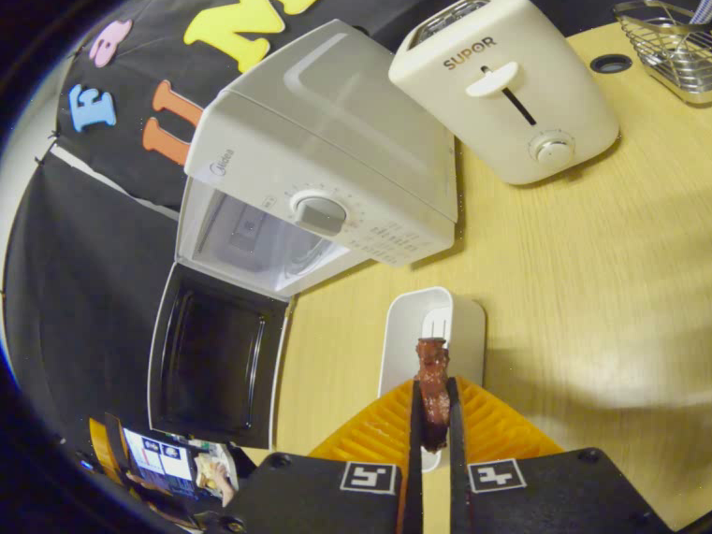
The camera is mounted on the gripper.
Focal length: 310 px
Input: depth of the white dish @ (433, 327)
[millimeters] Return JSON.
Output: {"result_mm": 244}
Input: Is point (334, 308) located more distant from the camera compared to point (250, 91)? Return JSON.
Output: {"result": true}
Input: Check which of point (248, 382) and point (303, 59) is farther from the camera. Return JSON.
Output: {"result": "point (248, 382)"}
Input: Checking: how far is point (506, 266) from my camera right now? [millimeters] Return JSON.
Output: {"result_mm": 224}
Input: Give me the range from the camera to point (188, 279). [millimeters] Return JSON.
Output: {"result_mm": 480}
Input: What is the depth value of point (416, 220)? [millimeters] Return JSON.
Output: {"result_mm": 230}
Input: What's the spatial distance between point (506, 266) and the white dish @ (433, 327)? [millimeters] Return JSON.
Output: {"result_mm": 86}
